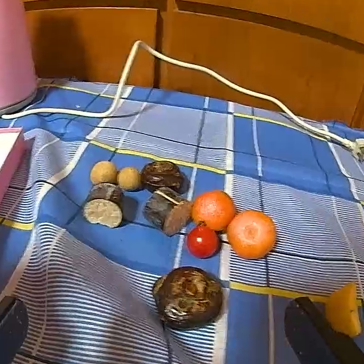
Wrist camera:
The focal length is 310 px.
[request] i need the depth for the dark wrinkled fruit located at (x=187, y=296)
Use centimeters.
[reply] 20.1 cm.
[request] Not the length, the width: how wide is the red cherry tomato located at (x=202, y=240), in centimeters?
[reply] 2.6 cm.
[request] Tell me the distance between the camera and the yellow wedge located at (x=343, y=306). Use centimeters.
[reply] 20.0 cm.
